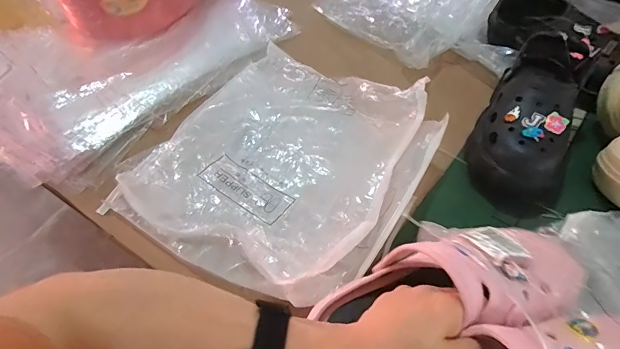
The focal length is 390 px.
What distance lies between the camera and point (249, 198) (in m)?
0.477

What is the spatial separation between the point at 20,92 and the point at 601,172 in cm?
76.0

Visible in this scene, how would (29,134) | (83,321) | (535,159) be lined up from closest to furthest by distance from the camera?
(83,321), (535,159), (29,134)

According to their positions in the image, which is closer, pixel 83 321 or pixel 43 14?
pixel 83 321

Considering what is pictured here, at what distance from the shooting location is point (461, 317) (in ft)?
0.869

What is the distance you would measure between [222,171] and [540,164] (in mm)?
388

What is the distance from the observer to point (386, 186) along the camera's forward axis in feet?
1.462

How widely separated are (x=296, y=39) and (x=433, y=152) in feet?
1.249

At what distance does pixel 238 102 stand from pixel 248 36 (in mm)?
166

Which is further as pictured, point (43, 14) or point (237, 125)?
point (43, 14)

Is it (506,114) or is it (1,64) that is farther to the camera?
(1,64)

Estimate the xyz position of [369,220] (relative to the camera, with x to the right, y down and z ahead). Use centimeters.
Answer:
(6.5, 5.0, 42.3)

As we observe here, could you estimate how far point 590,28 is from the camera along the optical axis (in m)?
0.579

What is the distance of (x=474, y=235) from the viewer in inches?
14.53

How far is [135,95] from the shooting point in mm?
556

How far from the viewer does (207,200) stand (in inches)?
18.39

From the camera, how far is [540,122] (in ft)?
1.568

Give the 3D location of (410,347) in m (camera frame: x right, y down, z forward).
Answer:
(0.066, 0.113, 0.252)

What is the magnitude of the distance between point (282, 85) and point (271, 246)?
28.8 cm

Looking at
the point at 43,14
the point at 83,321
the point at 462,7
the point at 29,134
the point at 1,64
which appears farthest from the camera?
the point at 43,14

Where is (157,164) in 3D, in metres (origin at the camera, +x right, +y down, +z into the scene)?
(-0.188, -0.012, 0.476)

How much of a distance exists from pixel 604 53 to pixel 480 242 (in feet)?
1.374

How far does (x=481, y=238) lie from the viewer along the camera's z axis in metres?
0.360
